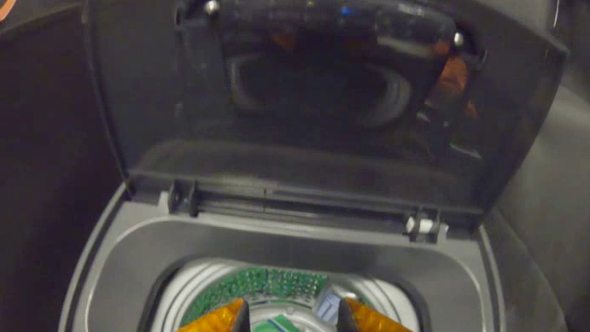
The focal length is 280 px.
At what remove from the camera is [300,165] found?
226mm

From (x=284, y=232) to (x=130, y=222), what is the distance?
0.144m

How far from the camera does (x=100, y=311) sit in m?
0.159

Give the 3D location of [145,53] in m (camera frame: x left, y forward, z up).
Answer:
(0.112, 0.168, 0.101)

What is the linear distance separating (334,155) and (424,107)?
0.084 m

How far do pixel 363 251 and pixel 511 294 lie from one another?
1.344 ft

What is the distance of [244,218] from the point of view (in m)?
0.225

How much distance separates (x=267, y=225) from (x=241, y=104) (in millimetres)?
112

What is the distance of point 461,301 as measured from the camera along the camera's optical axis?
0.590 feet

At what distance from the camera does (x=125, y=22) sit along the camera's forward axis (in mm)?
149

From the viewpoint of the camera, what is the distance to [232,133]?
0.693ft

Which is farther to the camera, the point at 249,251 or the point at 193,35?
the point at 249,251

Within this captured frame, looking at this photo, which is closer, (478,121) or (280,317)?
(478,121)

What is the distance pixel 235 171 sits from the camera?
0.231 metres

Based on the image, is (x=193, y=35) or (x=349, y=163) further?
(x=349, y=163)

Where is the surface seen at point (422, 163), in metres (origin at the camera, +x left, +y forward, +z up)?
(-0.106, 0.214, 0.005)

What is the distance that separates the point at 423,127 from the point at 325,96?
0.079 meters

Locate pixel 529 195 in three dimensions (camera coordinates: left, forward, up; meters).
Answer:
(-0.472, 0.397, -0.050)

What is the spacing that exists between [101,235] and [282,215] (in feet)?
0.574

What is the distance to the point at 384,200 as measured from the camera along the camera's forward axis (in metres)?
0.234

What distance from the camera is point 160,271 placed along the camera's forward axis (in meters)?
0.240
